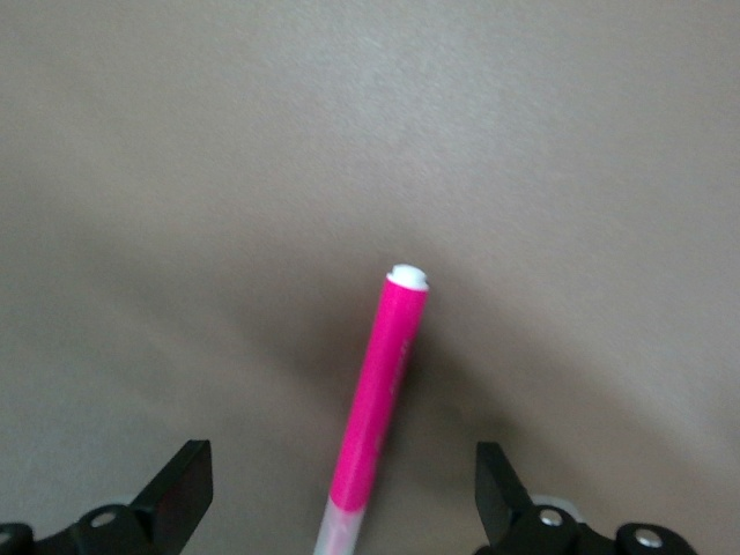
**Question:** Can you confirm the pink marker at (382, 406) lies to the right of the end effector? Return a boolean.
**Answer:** True

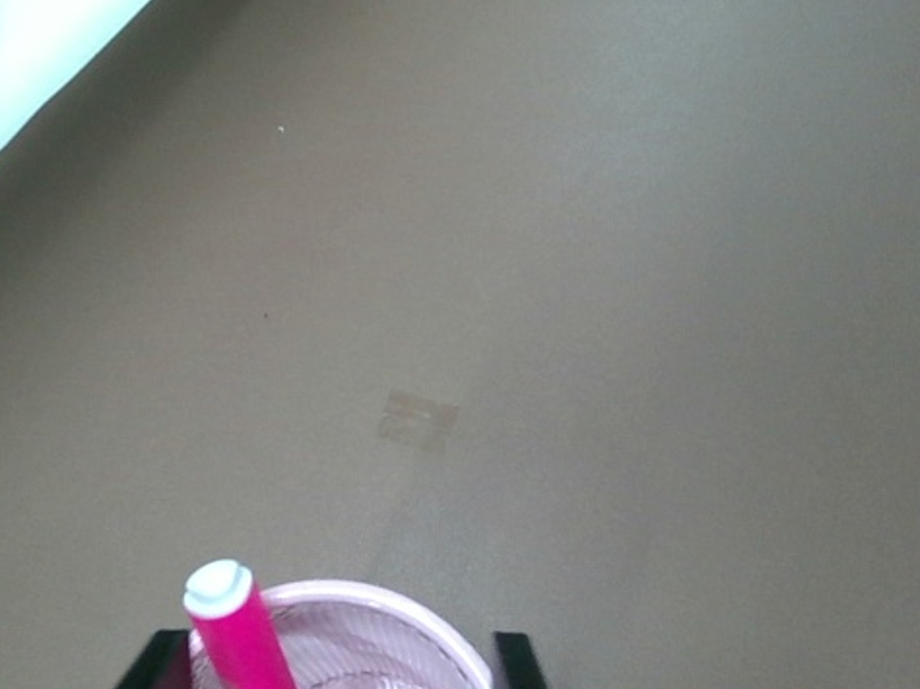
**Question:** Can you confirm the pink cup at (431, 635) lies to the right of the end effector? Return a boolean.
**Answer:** True

